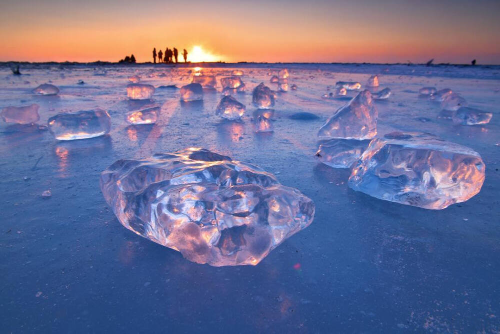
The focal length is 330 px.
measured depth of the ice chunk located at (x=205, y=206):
45.9 cm
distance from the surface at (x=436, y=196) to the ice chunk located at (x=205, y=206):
41.2 cm
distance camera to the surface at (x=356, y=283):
41.8 cm
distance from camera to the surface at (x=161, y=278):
42.2 cm
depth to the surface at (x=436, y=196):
59.1 cm
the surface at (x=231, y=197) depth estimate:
45.7 cm
